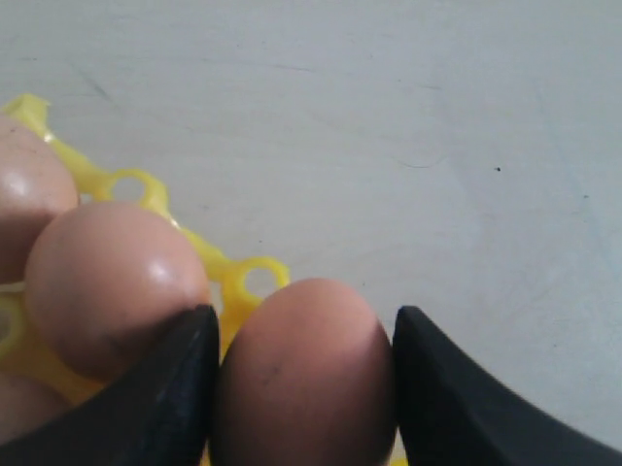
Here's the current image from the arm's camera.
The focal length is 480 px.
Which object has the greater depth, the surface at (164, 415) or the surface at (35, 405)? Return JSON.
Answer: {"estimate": "surface at (35, 405)"}
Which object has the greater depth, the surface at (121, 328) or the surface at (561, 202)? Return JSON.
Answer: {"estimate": "surface at (561, 202)"}
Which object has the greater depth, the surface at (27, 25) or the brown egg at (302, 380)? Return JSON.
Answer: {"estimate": "surface at (27, 25)"}
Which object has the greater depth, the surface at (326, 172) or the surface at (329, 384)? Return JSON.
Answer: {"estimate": "surface at (326, 172)"}
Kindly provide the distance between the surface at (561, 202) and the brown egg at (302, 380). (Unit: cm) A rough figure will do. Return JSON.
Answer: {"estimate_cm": 18}
